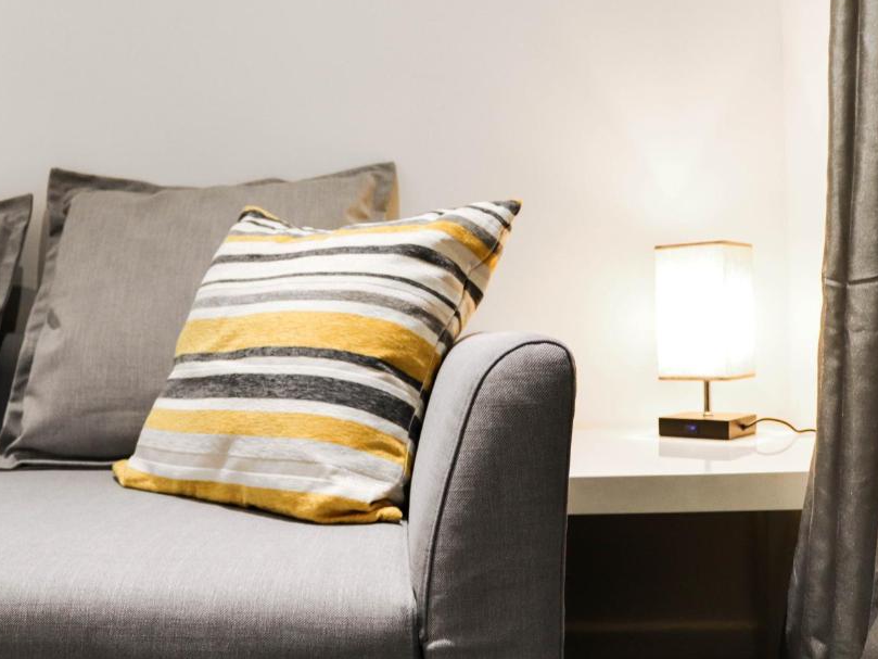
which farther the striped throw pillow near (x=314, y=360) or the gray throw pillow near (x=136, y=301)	gray throw pillow
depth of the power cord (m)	2.11
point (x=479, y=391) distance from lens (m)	1.44
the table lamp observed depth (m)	2.03
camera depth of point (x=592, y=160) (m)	2.24
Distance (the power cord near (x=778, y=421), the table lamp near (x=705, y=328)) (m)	0.21
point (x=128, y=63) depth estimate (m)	2.34
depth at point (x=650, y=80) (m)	2.24
